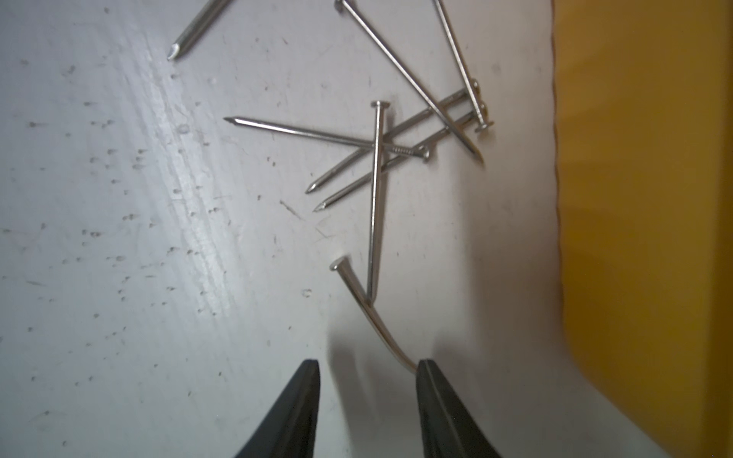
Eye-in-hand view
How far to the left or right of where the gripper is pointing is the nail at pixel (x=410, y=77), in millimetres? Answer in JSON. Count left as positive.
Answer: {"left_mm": -15}
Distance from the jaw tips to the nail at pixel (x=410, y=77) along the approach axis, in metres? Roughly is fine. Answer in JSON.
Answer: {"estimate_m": 0.05}
